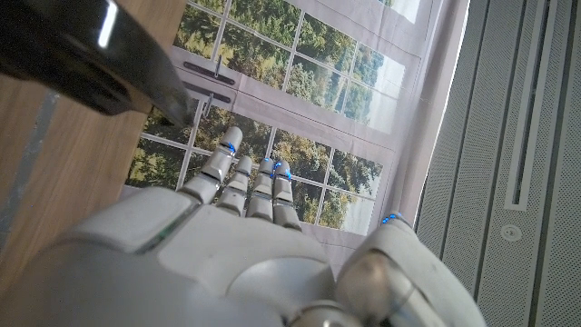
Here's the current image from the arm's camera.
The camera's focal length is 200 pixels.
Measured from the camera, pixel [364, 103] is 66.8 centimetres away.
Measured from the camera, pixel [365, 140] is 67.5 centimetres away.
Measured from the camera, pixel [349, 59] is 64.6 centimetres away.
